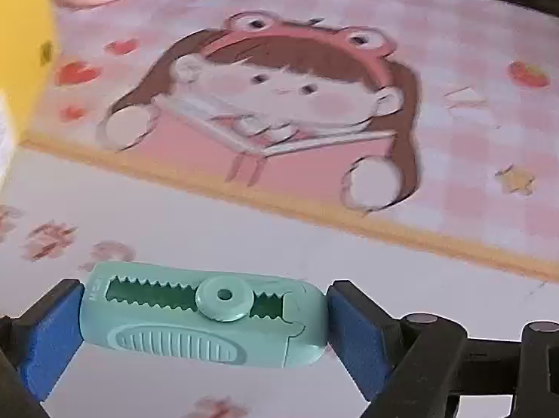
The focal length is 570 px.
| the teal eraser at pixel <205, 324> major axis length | 2 inches. |
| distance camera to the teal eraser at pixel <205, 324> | 5 inches. |
